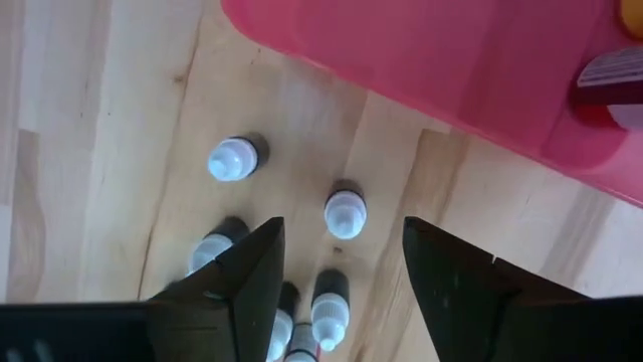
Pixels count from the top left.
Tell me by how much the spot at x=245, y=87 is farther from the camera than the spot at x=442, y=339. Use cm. Subtracting the depth of the spot at x=442, y=339 from that of the spot at x=245, y=87 gives 7.9 centimeters.
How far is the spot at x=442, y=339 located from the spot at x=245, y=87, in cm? A straight line from the spot at x=442, y=339 to the spot at x=245, y=87 would be 13.6 centimeters long.
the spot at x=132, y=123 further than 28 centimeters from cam No
